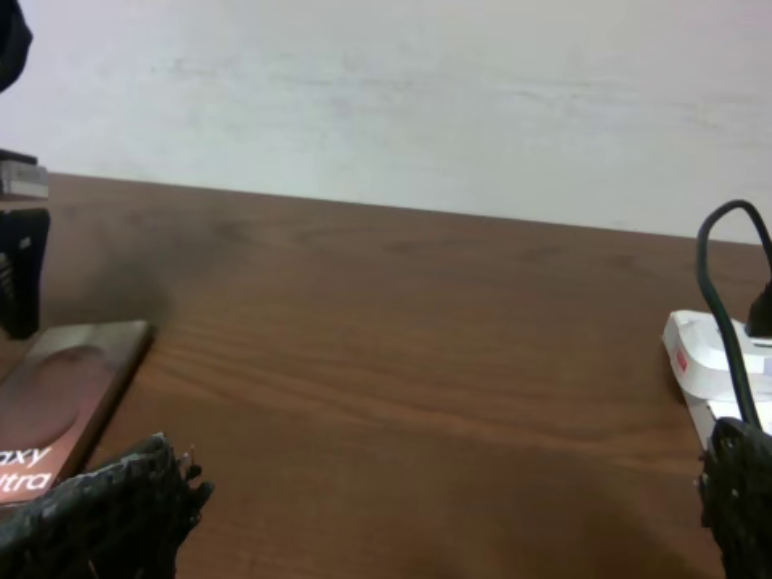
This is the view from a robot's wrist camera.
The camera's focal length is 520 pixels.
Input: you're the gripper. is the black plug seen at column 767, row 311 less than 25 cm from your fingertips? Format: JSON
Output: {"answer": false}
